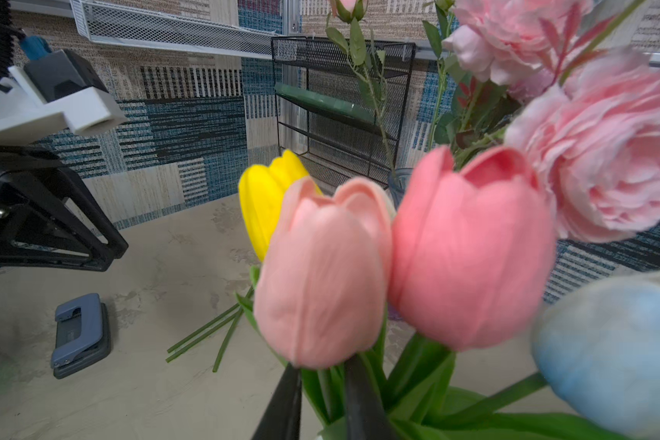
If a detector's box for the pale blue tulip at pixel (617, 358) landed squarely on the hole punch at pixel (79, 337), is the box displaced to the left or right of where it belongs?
Left.
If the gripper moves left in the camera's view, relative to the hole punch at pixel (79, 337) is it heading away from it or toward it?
Toward it.
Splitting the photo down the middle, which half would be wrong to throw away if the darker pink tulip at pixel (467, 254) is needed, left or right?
Right.
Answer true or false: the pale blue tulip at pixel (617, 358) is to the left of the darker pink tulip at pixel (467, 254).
False.
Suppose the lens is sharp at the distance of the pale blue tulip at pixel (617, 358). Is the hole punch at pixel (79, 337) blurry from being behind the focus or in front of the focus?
Behind the focus.
